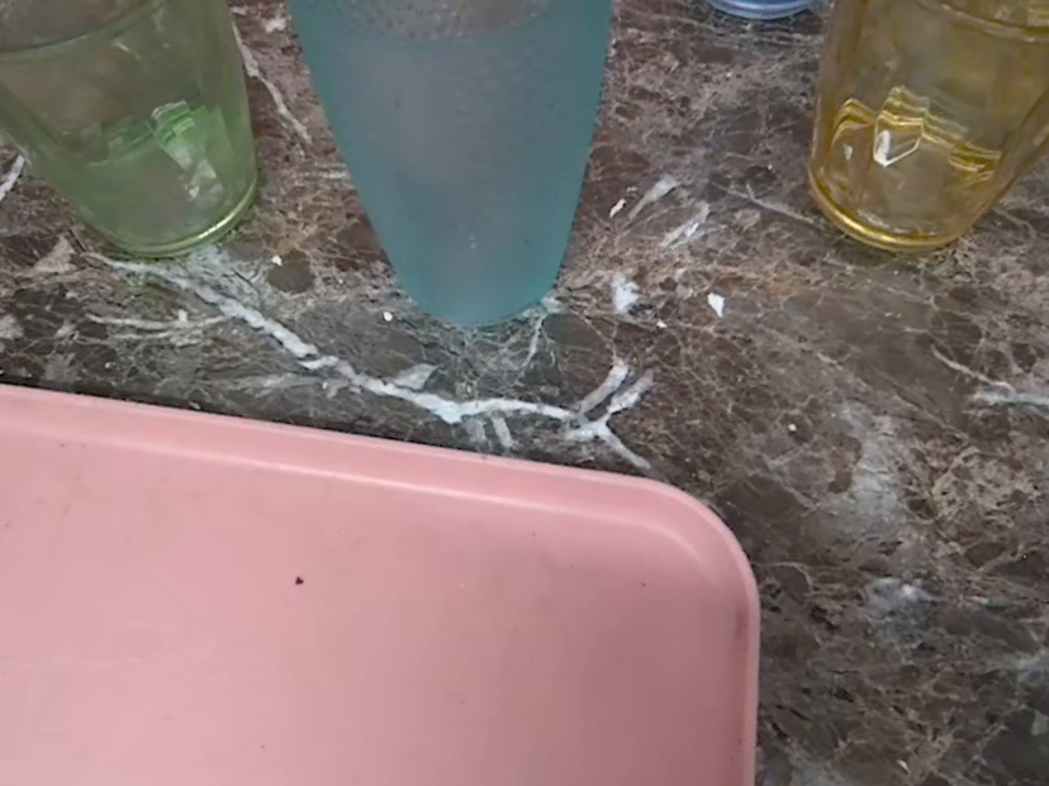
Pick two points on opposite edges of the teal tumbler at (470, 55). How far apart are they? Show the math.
True size ~ 7.3 cm
Opposite edges: (322, 105), (613, 9)
Apparent size = sqrt((613 - 322)**2 + (105 - 9)**2) = 306 px
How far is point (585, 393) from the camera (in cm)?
27.4
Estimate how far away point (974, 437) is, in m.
0.26
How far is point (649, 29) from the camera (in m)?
0.34
